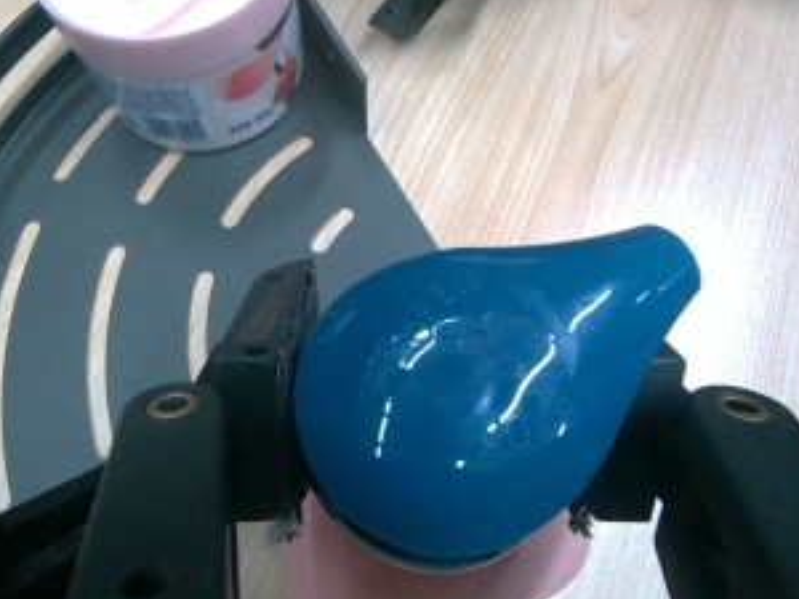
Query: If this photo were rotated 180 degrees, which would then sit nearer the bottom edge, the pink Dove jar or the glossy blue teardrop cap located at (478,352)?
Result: the pink Dove jar
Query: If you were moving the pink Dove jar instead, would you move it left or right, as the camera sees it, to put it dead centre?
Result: right
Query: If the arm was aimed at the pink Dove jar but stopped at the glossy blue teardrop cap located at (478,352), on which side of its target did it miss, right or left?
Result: right
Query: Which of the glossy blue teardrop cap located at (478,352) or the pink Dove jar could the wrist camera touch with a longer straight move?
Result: the pink Dove jar
